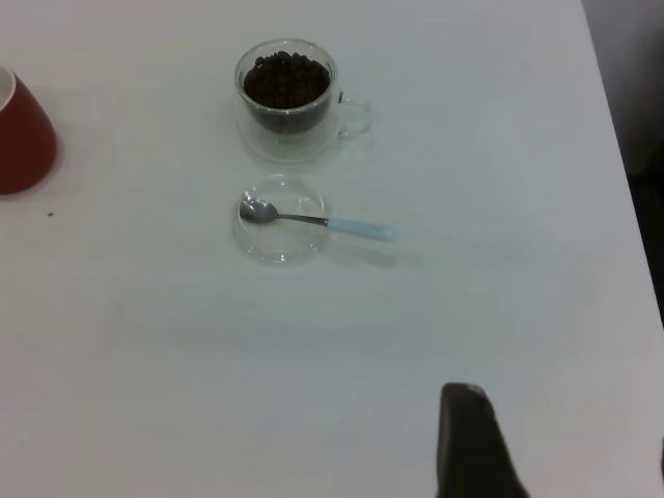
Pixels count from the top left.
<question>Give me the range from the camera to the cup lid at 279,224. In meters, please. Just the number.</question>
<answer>0.548</answer>
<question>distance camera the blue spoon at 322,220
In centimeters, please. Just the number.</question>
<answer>54.8</answer>
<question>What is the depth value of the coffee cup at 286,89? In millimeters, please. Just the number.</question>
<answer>545</answer>
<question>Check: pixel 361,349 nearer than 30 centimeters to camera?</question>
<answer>No.</answer>
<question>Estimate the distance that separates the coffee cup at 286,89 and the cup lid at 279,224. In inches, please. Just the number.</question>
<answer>4.6</answer>
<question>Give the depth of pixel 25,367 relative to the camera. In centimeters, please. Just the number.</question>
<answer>48.3</answer>
